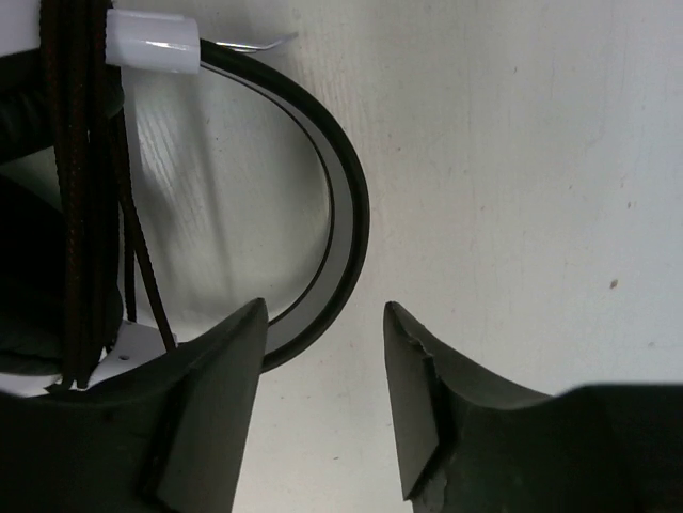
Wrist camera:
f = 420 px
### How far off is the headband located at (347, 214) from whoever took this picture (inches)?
8 inches

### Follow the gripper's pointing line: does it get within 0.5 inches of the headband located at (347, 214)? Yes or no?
No

